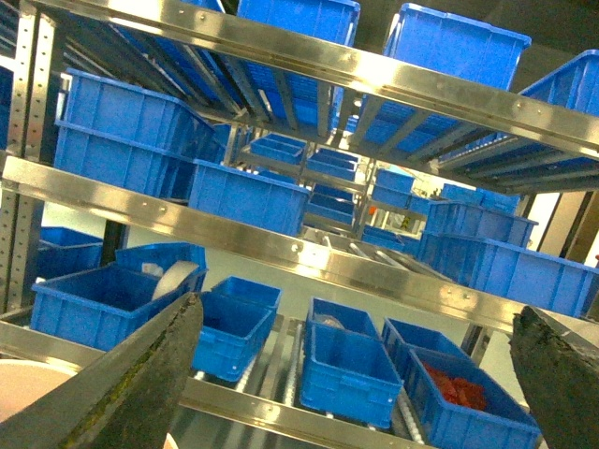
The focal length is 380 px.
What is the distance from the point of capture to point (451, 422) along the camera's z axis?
1195 millimetres

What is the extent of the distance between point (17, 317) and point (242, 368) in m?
0.83

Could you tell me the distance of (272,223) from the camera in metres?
1.16

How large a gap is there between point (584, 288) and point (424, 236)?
0.62 metres

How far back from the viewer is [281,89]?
1347 millimetres

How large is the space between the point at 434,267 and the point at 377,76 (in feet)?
2.71

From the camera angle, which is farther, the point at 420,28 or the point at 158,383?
the point at 420,28

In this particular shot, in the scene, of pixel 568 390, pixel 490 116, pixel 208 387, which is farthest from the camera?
pixel 208 387

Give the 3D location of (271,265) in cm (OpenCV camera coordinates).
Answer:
(-10.3, 9.0, 109.7)

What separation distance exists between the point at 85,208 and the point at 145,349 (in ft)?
3.85

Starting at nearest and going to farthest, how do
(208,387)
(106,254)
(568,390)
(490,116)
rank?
(568,390) → (490,116) → (208,387) → (106,254)

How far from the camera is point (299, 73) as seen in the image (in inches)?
42.78

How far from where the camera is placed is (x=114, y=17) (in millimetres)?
1084

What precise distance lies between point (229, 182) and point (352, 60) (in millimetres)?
502

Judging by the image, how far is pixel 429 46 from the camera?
3.765ft

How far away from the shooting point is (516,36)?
1064 millimetres

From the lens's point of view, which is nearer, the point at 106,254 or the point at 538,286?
the point at 538,286

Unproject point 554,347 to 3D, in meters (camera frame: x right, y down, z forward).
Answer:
(0.056, 0.026, 0.085)

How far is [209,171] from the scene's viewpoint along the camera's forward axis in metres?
1.13

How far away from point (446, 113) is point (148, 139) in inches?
34.86

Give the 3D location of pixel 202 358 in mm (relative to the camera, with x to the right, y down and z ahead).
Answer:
(-368, 439, 1321)

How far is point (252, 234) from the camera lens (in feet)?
3.64

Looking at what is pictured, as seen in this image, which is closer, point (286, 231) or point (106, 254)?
point (286, 231)
